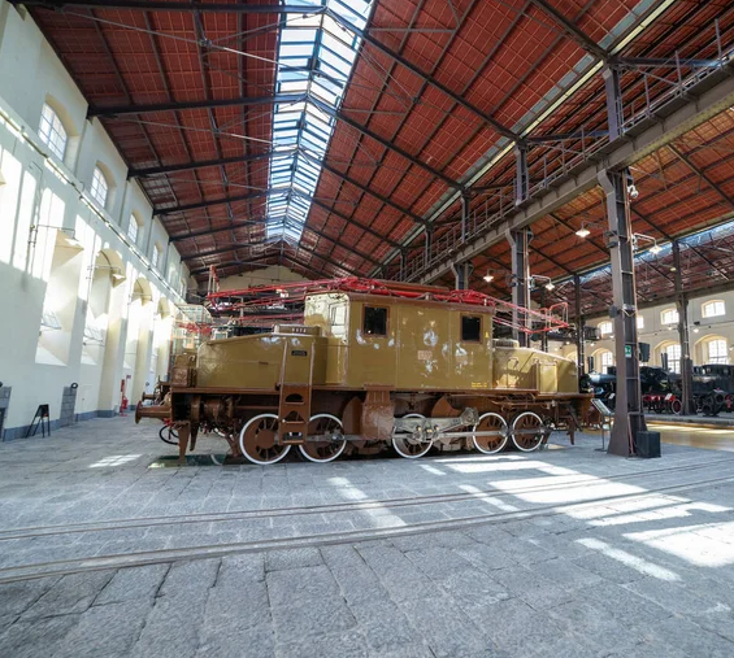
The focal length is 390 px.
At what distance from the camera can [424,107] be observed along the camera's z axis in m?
12.9

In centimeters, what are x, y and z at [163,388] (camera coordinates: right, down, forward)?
(-353, 103, 672)

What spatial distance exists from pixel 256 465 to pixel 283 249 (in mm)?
26494

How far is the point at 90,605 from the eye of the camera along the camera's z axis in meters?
2.20

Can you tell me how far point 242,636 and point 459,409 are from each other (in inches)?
250

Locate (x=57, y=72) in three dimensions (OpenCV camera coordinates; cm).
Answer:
(-783, -652, 975)

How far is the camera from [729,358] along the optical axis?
86.1 feet

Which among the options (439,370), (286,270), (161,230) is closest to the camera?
(439,370)

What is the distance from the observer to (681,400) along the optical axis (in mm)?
20084

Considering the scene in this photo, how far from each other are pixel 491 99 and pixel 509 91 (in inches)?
24.3

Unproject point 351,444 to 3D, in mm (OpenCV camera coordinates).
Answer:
(-280, 2064, 6955)

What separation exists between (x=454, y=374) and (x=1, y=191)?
31.6 feet

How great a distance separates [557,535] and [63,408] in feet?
41.2

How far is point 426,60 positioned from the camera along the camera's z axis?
37.5 ft

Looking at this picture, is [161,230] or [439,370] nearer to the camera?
[439,370]

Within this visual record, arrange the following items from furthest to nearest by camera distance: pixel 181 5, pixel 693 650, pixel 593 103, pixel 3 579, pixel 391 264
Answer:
pixel 391 264, pixel 593 103, pixel 181 5, pixel 3 579, pixel 693 650

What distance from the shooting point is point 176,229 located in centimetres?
2109

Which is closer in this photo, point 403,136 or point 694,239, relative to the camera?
point 403,136

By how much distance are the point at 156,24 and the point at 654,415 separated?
25794 millimetres

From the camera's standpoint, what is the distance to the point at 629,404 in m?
8.22

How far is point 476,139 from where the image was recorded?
43.4 ft

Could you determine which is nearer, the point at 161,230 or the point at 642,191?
the point at 642,191

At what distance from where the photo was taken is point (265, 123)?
1521cm
